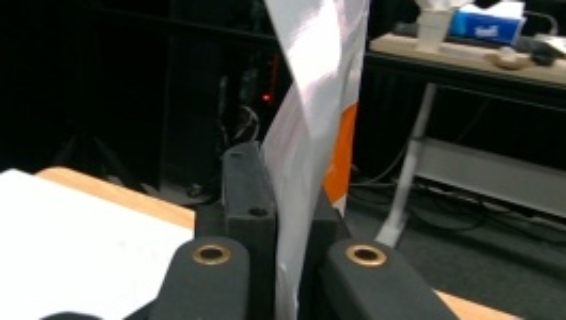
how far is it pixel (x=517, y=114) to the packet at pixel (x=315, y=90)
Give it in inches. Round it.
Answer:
73 in
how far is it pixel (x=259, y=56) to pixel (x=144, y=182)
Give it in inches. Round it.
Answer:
31 in
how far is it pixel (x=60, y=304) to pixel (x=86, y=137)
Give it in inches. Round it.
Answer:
47 in
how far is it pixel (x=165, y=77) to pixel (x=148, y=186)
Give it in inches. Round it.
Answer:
16 in
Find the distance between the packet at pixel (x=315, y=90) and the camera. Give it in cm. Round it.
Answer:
7 cm
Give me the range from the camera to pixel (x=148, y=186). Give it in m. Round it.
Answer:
1.63 m
